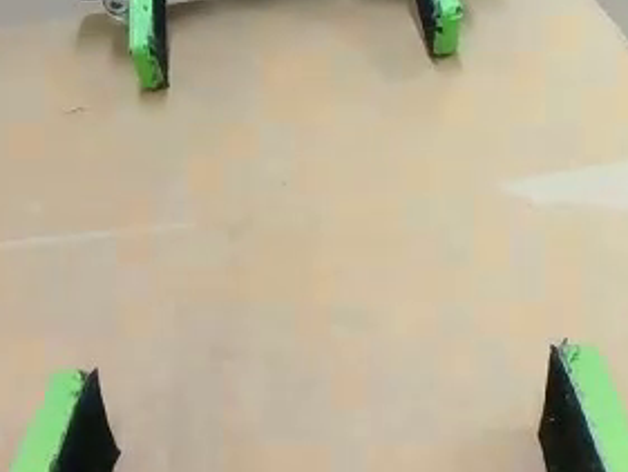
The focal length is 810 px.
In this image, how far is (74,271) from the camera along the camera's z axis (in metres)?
0.184

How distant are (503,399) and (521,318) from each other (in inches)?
0.82

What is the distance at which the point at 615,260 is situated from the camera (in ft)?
0.581

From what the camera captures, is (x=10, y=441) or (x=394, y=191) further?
(x=394, y=191)

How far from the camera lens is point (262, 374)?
0.162 m

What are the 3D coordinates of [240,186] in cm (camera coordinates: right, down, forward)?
(-1.9, -1.2, 20.4)

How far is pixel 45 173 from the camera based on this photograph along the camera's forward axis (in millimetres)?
211

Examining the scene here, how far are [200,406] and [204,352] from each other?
0.045 ft

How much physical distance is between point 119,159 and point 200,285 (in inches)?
2.10

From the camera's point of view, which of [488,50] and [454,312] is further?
[488,50]

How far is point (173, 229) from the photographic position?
0.194 m

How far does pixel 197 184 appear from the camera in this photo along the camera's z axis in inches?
8.09

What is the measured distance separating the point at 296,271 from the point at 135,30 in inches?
3.63

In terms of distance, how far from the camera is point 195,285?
0.593ft

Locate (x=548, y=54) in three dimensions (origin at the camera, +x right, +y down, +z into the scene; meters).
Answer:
(0.074, -0.055, 0.242)

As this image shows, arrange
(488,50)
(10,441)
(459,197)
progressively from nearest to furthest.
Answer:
(10,441) → (459,197) → (488,50)

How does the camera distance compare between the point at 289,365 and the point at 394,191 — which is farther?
the point at 394,191

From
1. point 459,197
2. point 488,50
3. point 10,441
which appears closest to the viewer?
point 10,441

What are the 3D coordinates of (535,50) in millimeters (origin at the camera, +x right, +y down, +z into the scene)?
(70, -57, 245)

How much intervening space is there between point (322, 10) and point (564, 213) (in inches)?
4.97

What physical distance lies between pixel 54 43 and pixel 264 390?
0.168 m

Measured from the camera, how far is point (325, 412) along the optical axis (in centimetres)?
15.4

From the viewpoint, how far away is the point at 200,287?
18.0cm
